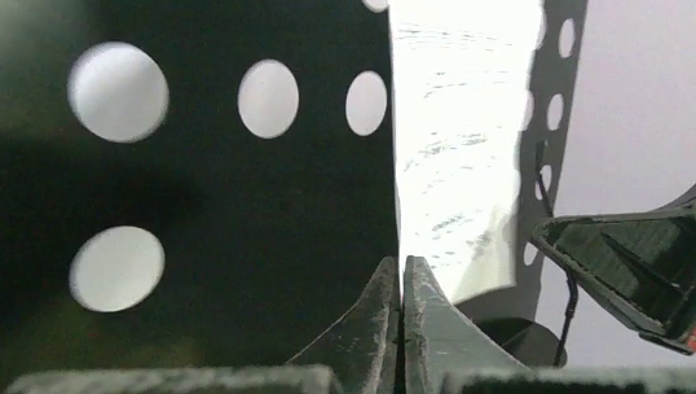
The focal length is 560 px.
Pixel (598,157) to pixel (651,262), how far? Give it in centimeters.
About 37.9 centimetres.
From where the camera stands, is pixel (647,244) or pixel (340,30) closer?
Pixel (340,30).
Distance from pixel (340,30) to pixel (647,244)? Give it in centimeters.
About 18.6 centimetres.
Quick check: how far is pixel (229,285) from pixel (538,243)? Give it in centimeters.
About 16.1 centimetres.
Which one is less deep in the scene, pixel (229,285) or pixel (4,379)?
Pixel (4,379).
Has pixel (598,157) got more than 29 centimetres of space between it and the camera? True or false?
True.
